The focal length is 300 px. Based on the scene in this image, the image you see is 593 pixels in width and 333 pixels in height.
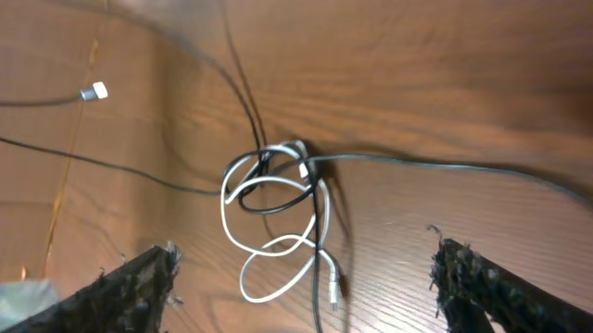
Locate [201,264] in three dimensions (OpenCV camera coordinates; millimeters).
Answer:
(-121, 130, 394)

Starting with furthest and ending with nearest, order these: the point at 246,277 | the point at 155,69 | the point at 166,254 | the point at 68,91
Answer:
the point at 68,91 → the point at 155,69 → the point at 246,277 → the point at 166,254

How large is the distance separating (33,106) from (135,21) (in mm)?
364

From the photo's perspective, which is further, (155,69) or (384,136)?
(155,69)

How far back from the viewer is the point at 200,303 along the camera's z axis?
0.384 m

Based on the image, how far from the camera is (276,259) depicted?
317mm

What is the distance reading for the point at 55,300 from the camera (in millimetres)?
858

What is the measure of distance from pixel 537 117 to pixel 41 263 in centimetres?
110.2

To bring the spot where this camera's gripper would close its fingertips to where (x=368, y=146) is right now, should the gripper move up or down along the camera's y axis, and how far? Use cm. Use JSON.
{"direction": "up", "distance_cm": 5.1}

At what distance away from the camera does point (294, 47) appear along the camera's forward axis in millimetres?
346

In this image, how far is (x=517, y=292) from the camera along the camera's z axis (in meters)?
0.065

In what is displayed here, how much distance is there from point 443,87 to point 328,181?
0.127m

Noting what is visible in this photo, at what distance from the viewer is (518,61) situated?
0.680ft

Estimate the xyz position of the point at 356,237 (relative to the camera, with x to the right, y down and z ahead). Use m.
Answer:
(0.055, 0.064, 0.264)

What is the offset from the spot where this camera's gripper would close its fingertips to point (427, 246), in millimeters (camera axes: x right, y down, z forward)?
(101, 27, 132)

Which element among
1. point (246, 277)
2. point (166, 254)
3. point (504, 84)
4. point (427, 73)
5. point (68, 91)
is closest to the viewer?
point (166, 254)

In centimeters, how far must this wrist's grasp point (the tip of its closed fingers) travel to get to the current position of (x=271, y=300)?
24.5

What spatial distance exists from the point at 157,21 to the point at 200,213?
42.4 cm

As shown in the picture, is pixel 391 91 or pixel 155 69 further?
pixel 155 69

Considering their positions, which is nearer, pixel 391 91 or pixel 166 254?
pixel 166 254

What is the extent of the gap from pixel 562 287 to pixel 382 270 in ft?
0.367

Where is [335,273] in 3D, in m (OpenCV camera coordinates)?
(0.038, 0.098, 0.271)

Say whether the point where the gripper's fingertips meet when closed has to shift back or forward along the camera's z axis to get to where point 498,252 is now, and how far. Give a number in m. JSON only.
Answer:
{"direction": "forward", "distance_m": 0.104}

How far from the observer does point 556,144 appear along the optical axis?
0.618 ft

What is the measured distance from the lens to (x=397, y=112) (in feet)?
0.844

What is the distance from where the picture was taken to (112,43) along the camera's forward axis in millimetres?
752

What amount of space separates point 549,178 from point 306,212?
0.192 meters
